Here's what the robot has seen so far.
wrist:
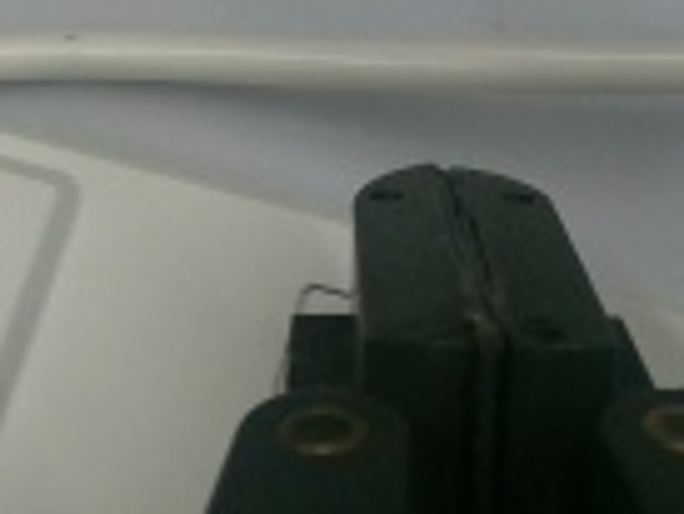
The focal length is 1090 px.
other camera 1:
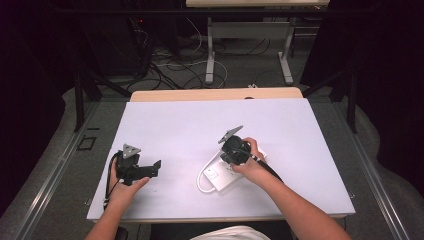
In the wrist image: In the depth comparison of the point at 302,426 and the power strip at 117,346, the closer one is the point at 302,426.
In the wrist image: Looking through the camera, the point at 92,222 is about 0.129 metres away.
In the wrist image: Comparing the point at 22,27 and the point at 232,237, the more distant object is the point at 22,27.
